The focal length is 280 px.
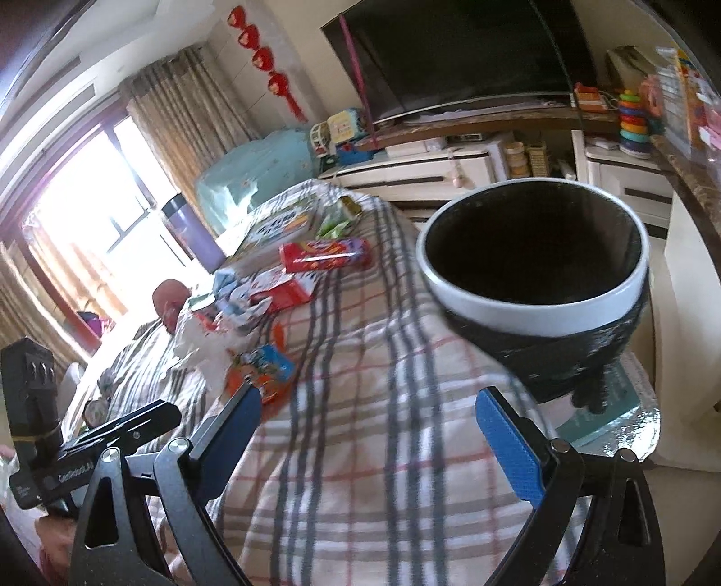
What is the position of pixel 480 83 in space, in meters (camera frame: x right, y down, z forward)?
(0.498, -0.970, 0.823)

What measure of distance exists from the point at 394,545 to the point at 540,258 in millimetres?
311

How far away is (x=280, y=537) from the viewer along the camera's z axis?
124 millimetres

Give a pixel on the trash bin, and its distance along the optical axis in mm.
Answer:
(536, 293), 270 mm

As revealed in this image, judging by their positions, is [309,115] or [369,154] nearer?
[369,154]

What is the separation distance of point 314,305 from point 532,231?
255 mm

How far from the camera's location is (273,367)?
197mm

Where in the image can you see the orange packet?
[262,374]

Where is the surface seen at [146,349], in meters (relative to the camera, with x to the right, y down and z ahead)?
(-0.450, 0.086, 0.436)

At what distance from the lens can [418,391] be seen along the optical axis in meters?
0.159

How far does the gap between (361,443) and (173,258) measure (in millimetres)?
3621

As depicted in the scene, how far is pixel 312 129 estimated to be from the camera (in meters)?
1.508

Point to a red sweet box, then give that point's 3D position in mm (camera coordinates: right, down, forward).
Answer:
(325, 256), at (-39, -50, 263)

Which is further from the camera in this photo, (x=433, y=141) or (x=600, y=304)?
(x=433, y=141)

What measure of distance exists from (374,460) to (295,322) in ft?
0.538

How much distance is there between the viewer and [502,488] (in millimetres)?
102

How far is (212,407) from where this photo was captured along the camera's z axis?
0.235 metres

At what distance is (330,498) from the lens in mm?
136

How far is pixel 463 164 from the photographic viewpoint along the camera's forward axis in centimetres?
100.5

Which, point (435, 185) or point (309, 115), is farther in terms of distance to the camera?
point (309, 115)
